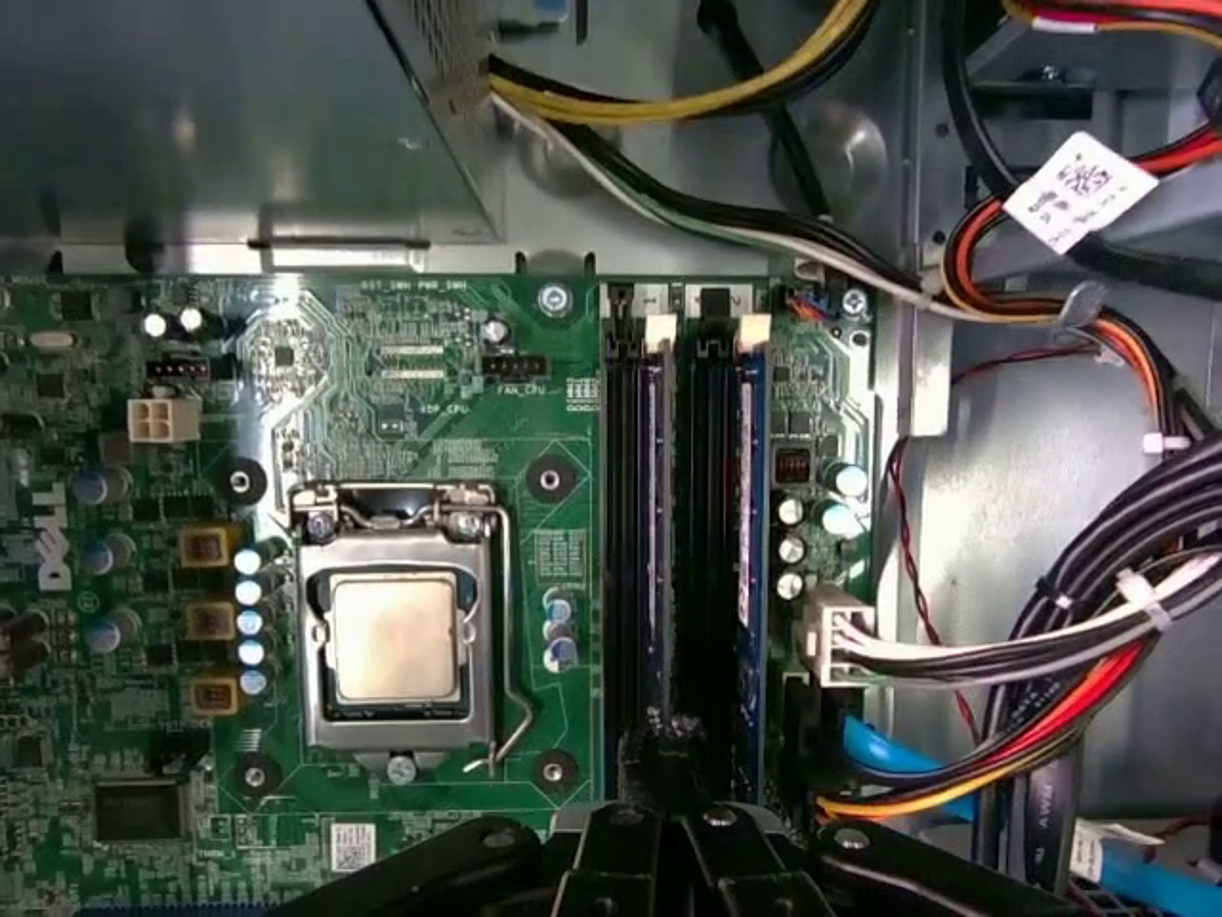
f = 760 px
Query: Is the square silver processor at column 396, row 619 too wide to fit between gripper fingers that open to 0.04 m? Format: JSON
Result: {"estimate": false}
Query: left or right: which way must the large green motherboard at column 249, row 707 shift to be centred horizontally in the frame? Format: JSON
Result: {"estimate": "right"}
